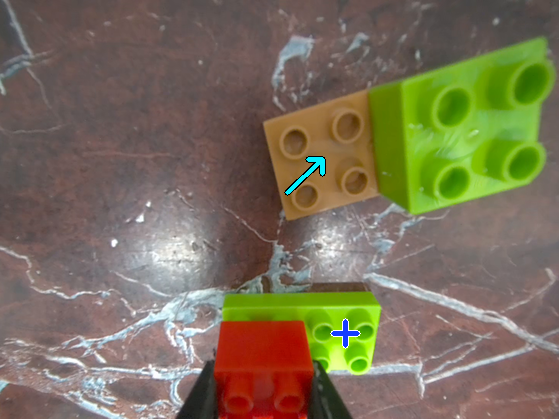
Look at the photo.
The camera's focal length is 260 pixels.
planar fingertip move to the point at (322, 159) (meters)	0.019 right and 0.069 up
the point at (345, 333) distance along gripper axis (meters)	0.014
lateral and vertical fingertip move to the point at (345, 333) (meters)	0.034 right and 0.003 up
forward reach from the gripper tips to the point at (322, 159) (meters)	0.020
